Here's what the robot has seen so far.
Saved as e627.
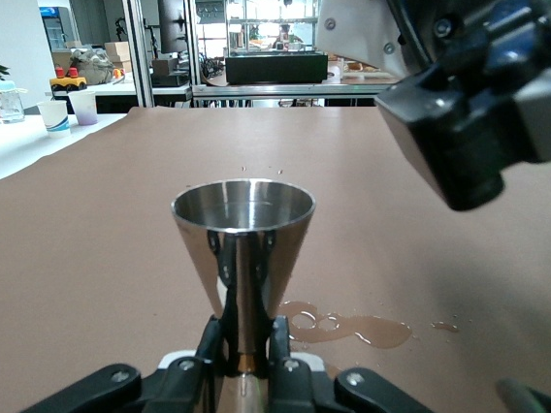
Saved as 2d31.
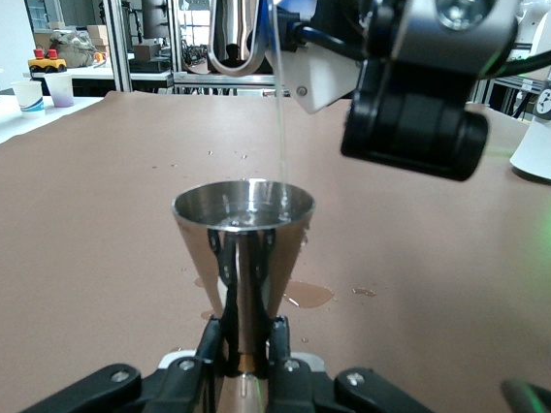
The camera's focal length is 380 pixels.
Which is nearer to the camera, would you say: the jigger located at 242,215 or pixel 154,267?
the jigger located at 242,215

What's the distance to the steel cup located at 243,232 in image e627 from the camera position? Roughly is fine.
about 10cm

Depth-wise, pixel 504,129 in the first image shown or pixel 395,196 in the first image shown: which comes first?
pixel 504,129 in the first image shown

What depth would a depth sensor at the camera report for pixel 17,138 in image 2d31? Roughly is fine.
about 76cm

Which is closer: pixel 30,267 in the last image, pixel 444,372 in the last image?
pixel 444,372 in the last image

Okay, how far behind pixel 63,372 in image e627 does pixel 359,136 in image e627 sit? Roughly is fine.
about 59cm

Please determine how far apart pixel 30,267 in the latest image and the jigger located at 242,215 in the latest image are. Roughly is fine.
about 32cm

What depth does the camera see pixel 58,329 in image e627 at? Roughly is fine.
about 30cm

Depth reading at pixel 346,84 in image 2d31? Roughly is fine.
about 22cm

